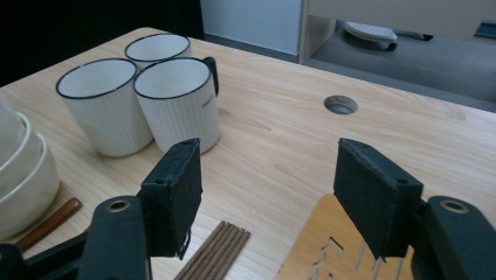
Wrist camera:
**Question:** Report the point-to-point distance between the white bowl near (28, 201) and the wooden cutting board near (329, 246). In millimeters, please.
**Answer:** Roughly 278 mm.

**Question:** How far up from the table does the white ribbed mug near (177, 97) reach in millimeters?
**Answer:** Roughly 96 mm.

